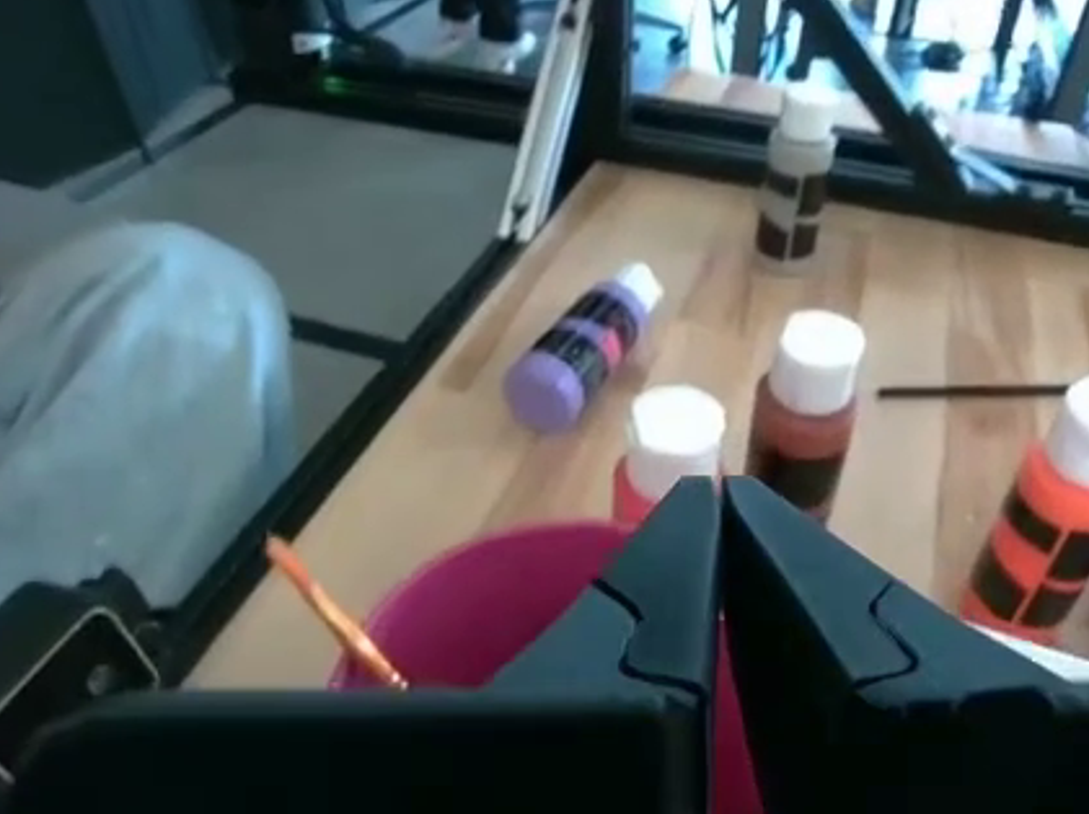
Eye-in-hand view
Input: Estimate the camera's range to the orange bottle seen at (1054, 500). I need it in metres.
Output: ~0.251 m
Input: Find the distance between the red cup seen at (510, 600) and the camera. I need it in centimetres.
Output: ~16.1 cm
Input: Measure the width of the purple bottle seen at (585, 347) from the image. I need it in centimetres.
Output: ~3.4 cm
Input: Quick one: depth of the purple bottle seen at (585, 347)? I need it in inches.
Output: ~14.2 in
